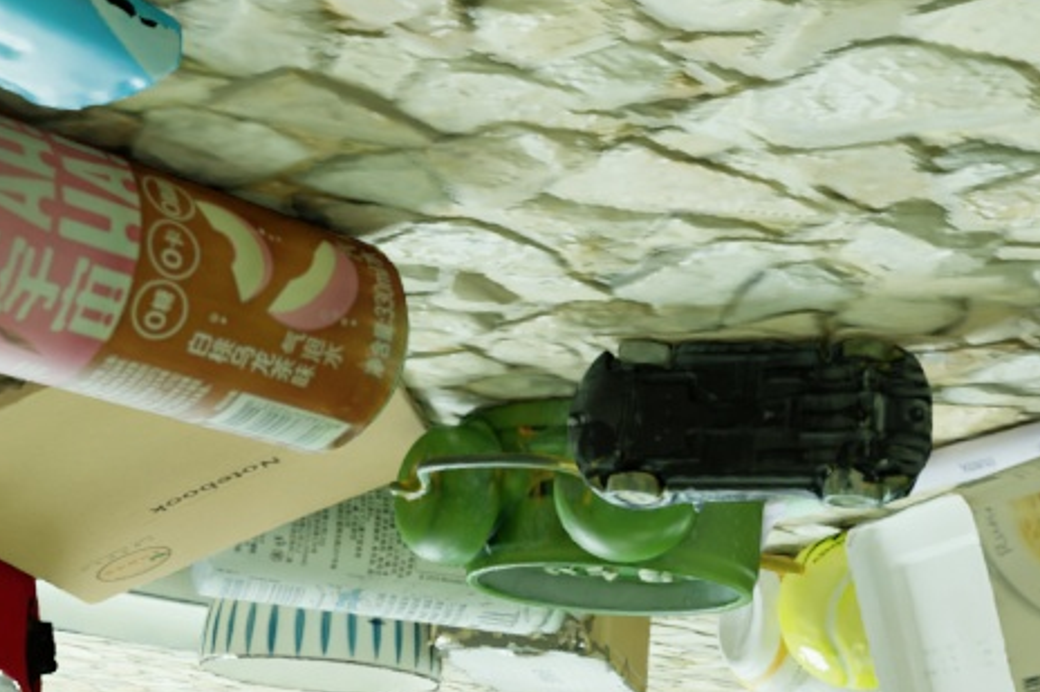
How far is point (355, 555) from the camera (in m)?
0.780
